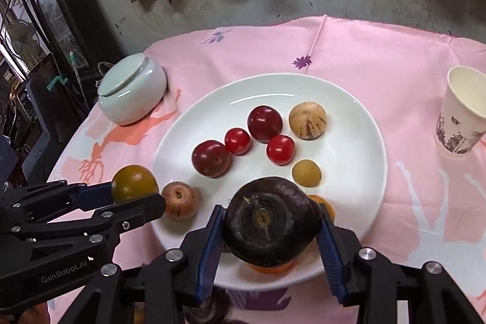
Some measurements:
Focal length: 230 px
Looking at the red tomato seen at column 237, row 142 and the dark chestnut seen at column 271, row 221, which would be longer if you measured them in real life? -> the dark chestnut
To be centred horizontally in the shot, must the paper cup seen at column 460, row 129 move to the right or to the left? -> left
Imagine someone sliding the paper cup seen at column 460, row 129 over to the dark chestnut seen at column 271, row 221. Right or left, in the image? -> left
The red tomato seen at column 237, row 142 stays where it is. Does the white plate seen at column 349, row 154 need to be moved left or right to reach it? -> left
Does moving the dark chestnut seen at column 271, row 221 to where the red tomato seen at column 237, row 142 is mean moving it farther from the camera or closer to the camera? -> farther
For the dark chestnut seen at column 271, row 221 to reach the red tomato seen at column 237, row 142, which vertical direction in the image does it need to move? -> up
